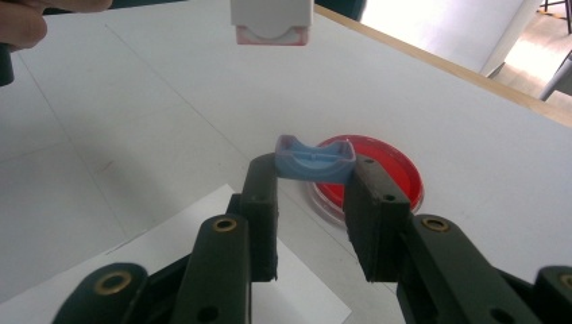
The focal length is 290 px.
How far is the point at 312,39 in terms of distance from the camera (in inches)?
15.34

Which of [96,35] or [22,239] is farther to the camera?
[96,35]

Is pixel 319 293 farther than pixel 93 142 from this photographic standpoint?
No

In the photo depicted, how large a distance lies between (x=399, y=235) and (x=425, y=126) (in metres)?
0.230

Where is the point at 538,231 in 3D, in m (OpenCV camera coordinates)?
(0.171, 0.047, 0.197)

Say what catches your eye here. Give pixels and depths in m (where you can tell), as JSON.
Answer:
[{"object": "small blue cap", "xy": [313, 165]}, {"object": "red dish", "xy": [404, 172], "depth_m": 0.204}]

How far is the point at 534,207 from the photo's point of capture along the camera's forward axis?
213 mm

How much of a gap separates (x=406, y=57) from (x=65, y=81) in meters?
0.381

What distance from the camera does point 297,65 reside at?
1.091ft

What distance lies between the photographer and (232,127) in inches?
9.43

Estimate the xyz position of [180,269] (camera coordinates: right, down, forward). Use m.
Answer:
(-0.024, 0.025, 0.067)

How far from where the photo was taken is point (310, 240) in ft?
0.564

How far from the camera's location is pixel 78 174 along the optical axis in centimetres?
18.7

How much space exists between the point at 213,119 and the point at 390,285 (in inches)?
6.98

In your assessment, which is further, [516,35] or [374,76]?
[516,35]

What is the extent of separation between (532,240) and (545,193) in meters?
0.059

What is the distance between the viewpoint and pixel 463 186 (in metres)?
0.220

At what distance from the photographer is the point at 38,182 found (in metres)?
0.179
